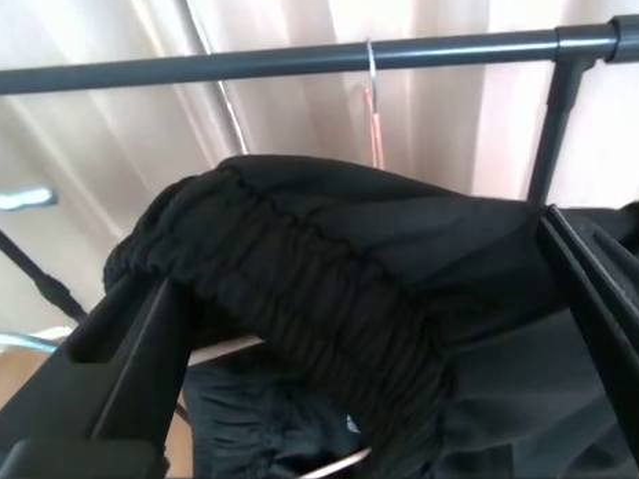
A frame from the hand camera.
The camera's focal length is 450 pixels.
Where along the depth axis is the point at (248,108), counting from the camera? Report lengths in inches. No need to be exact. Use a full sentence. Answer: From where the picture was taken, the point at (248,108) is about 27 in away.
The point at (66,267) to the point at (48,175), how far? Report lengths in inches. No need to be exact. Use a full sentence. Answer: The distance separating the point at (66,267) and the point at (48,175) is roughly 13 in.
depth of the point at (568,80)
Report lengths in inches. No need to be exact. Use a full sentence. Answer: The distance between the lens and the point at (568,80) is 14 in.
Along the viewing direction, how far away is the point at (66,267)? Report lengths in inches. No need to be exact. Use a full sentence. Answer: The photo places the point at (66,267) at a depth of 43 in.
Now determine: the point at (325,33) or the point at (32,143), which is farther from the camera? Use a full sentence. Answer: Of the point at (325,33) and the point at (32,143), the one farther from the camera is the point at (32,143).
How do the point at (50,264) and the point at (48,175) compare, which is closer to the camera? Use a full sentence. Answer: Of the point at (50,264) and the point at (48,175), nearest the camera position is the point at (48,175).
How far is the point at (325,33) located from the point at (568,80)? Report lengths in inches. No need to be exact. Use a full sentence. Answer: The straight-line distance between the point at (325,33) and the point at (568,80) is 12 in.
How far do you reckon the point at (50,264) is from the point at (32,143)? Report lengths in inches. No need to be exact. Use a full sentence. Answer: In the real scene, the point at (50,264) and the point at (32,143) are separated by 16 in, point to point.
